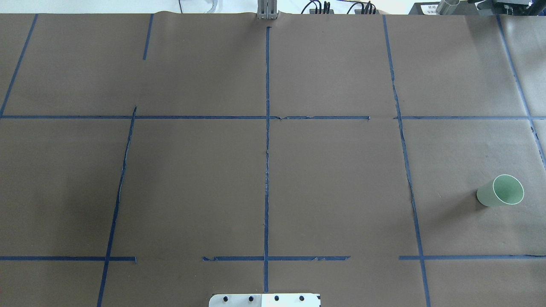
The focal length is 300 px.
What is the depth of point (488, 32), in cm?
101.9
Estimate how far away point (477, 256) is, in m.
0.762
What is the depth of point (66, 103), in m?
0.905
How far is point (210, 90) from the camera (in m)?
0.931
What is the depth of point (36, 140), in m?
0.862
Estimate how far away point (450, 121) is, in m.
0.899
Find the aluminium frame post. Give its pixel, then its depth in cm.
(266, 9), 99.0 cm
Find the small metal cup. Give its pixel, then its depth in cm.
(445, 7), 107.4 cm
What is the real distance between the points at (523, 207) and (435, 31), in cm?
62.0
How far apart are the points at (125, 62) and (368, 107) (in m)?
0.796
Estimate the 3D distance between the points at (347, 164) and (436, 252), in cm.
31.8
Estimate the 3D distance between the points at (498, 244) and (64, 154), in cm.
121.6
